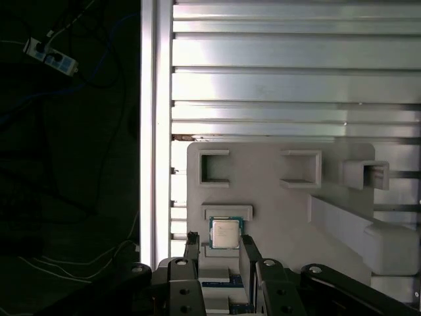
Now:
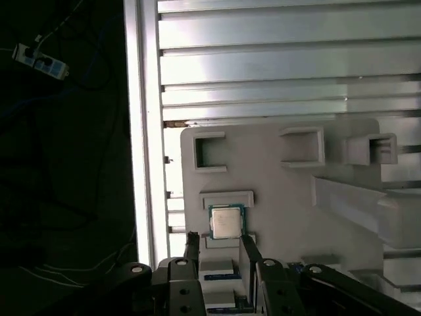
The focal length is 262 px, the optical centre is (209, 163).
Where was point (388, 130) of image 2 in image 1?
[383, 155]
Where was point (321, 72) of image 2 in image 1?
[323, 97]
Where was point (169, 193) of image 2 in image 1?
[173, 202]
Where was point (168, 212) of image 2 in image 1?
[171, 219]
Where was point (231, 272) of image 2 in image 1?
[227, 280]
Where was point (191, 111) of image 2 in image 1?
[198, 126]
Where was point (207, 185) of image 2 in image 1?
[209, 198]
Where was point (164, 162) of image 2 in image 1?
[170, 173]
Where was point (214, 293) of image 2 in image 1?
[210, 299]
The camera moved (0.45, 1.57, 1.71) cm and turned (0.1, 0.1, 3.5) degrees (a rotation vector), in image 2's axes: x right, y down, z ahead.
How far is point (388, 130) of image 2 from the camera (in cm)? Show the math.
In image 1: (383, 155)
Lens distortion: small
Without the rotation = (383, 155) rotated by (-0.1, -0.1, -3.5) degrees = (382, 145)
Parallax in y = 145 - 130 = 15 px
Pixels from centre = 145 - 163 = -18 px
Depth = (focal length * move down - pixels from centre * move ahead) / parallax = (262 * 1.57 - (-18) * 1.71) / 15 = (411.34 - (-30.78)) / 15 = 442.12 / 15 = 29.5 cm
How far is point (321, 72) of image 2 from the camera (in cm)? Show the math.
In image 1: (323, 97)
Lens distortion: small
Without the rotation = (323, 97) rotated by (-0.1, -0.1, -3.5) degrees = (318, 91)
Parallax in y = 91 - 72 = 19 px
Pixels from centre = 91 - 163 = -72 px
Depth = (focal length * move down - pixels from centre * move ahead) / parallax = (262 * 1.57 - (-72) * 1.71) / 19 = (411.34 - (-123.12)) / 19 = 534.46 / 19 = 28.1 cm
